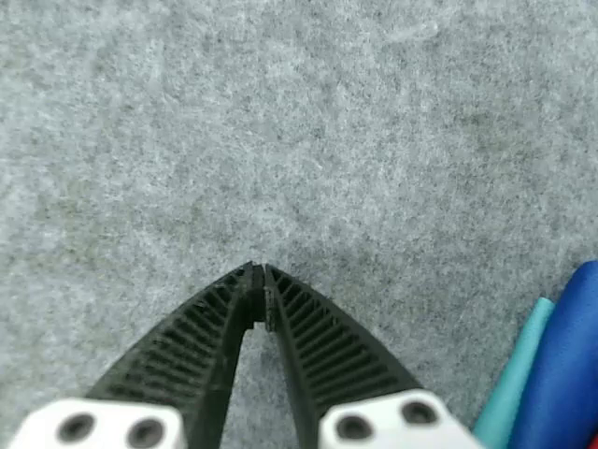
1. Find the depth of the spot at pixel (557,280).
150 mm.
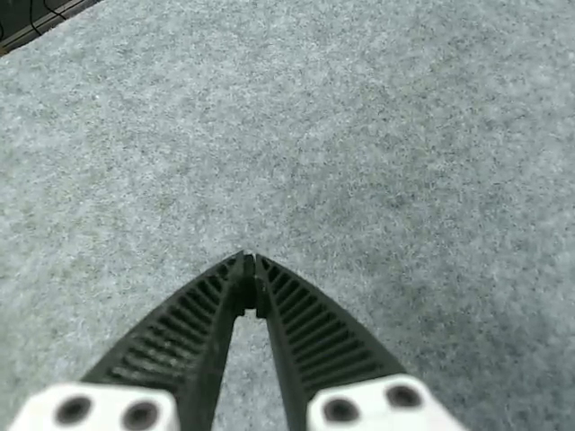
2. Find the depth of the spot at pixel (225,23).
225 mm.
